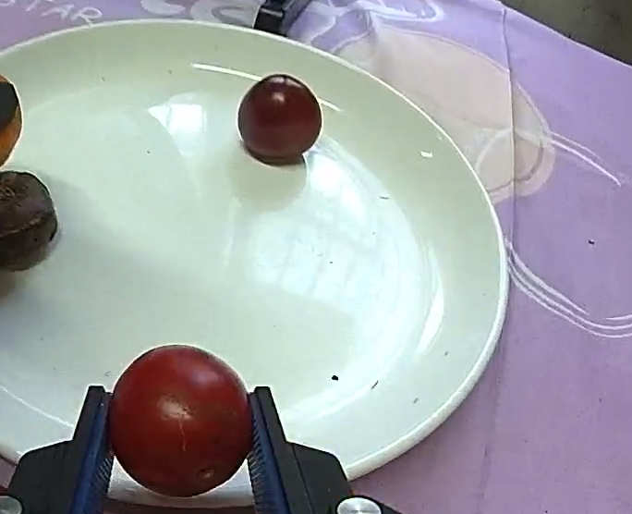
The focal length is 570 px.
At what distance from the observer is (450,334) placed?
0.205m

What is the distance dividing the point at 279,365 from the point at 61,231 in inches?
4.00

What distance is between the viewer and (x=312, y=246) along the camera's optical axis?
237 millimetres

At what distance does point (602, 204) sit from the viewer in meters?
0.308

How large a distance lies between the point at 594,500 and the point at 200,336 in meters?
0.167

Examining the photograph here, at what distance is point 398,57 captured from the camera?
1.184 ft

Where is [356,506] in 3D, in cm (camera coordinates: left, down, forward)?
(-0.7, 3.7, 8.0)

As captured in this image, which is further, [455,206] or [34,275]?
[455,206]

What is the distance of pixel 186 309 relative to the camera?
0.202 m

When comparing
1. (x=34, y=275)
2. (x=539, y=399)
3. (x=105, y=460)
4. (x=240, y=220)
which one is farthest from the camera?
(x=240, y=220)

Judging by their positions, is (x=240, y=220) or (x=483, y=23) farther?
(x=483, y=23)

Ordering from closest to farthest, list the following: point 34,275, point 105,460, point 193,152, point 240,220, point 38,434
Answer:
point 105,460 < point 38,434 < point 34,275 < point 240,220 < point 193,152

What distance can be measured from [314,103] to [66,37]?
0.135m

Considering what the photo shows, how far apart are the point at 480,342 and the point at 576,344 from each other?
0.079 m

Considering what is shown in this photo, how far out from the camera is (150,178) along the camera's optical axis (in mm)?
242

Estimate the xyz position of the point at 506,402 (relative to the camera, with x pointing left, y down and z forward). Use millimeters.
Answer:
(-77, 56, 212)

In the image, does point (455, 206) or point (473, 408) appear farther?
point (455, 206)

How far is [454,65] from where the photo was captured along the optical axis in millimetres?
367

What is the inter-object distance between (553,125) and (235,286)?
0.834 feet

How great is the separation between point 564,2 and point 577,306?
0.859 metres

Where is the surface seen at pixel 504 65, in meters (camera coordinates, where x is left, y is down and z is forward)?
(-0.142, -0.135, 0.381)

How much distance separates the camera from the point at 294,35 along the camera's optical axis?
0.368m

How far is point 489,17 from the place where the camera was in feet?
1.437
